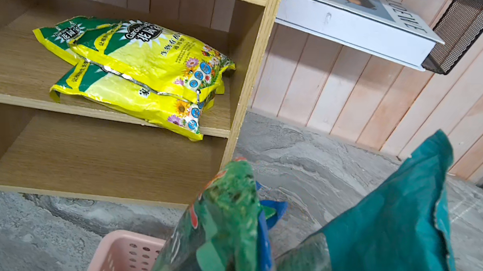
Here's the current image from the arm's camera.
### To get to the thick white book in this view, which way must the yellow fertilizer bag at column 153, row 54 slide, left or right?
right

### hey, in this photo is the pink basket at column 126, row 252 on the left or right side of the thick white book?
left

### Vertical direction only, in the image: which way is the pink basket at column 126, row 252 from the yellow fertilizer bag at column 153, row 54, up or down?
down

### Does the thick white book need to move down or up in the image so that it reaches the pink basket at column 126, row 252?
down

